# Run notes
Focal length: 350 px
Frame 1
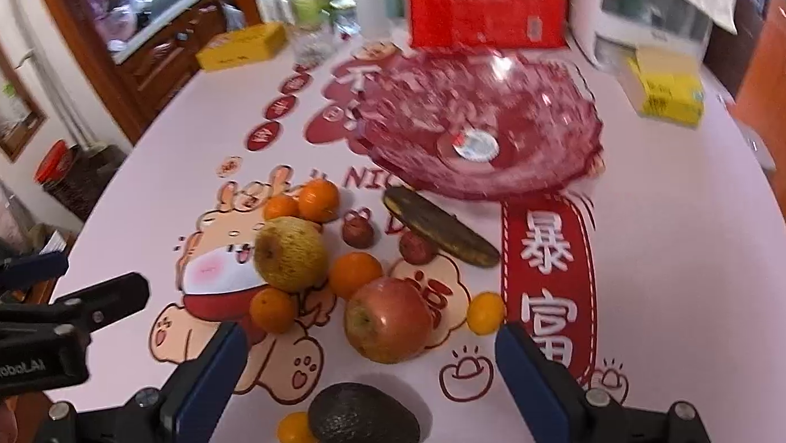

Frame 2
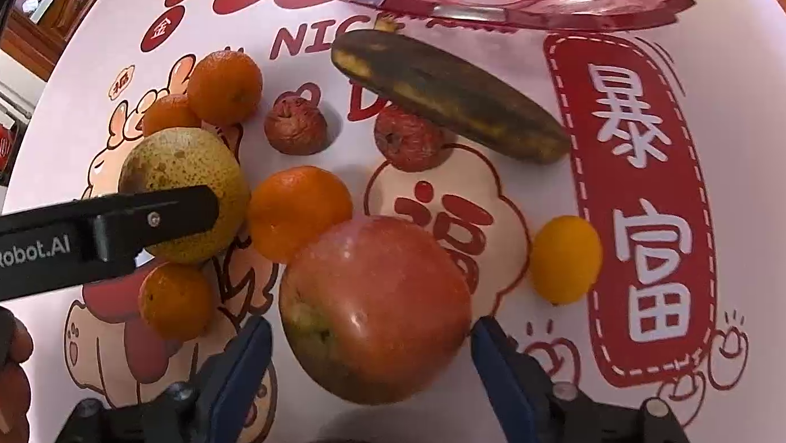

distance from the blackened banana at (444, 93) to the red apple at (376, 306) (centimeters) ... 8.0
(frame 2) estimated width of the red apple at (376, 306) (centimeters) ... 6.2
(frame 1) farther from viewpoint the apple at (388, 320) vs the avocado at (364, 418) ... apple
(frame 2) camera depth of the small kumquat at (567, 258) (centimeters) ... 11.8
